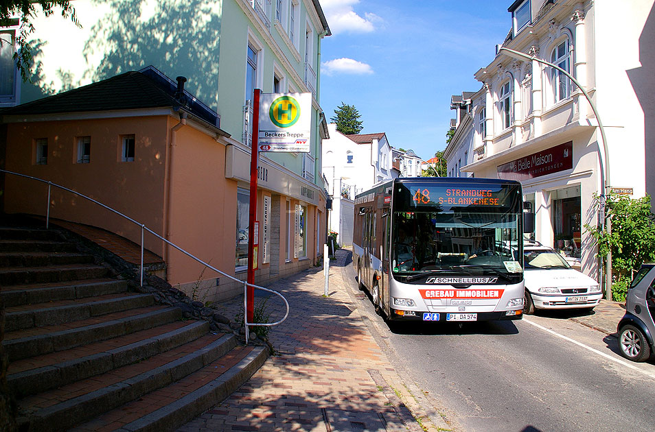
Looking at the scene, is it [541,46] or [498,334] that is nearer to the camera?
[498,334]

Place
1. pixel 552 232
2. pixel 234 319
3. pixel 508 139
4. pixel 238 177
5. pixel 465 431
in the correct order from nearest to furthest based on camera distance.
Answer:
pixel 465 431 → pixel 234 319 → pixel 238 177 → pixel 552 232 → pixel 508 139

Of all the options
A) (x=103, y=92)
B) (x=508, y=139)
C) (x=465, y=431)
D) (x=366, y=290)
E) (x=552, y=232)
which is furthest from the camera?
(x=508, y=139)

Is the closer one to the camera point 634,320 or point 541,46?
point 634,320

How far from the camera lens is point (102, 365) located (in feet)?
14.4

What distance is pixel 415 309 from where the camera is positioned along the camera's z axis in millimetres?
8031

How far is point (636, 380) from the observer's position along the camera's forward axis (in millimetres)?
6055

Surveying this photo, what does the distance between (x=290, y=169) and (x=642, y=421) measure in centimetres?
1396

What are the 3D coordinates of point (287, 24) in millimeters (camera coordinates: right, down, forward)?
(-1468, -7016, 16438)

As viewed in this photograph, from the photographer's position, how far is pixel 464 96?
35.9m

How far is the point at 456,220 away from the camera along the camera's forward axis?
8305 mm

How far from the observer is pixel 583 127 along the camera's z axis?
14.6 m

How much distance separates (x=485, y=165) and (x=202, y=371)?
21485mm

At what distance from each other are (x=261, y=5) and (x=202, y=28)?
3569 mm

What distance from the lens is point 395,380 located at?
5.93m

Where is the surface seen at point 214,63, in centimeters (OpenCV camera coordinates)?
(-262, -354, 1042)

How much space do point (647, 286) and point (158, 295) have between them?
7.38 meters

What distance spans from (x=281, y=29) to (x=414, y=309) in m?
11.5

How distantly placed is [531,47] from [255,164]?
16.2 metres

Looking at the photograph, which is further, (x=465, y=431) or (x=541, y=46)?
(x=541, y=46)

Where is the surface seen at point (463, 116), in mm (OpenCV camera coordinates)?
(10142, -7420, 33625)

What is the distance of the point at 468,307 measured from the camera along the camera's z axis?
8055mm

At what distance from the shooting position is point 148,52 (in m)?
10.9
